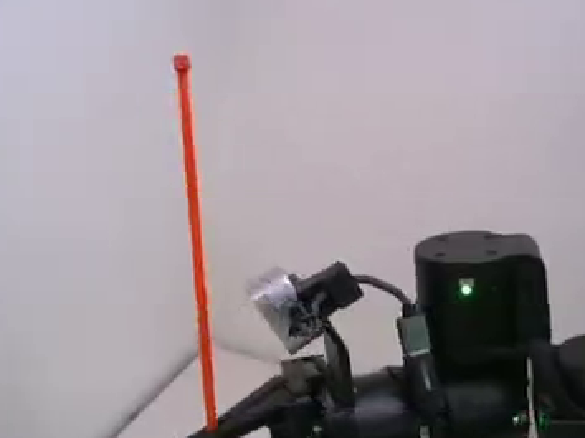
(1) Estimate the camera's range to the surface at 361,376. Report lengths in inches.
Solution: 14 inches
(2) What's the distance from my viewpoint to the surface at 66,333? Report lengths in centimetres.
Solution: 74 centimetres
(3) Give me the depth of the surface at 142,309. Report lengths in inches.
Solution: 35 inches
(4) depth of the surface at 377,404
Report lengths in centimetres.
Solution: 35 centimetres
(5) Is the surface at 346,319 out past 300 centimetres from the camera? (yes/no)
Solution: no
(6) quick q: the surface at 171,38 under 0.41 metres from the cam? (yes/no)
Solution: no
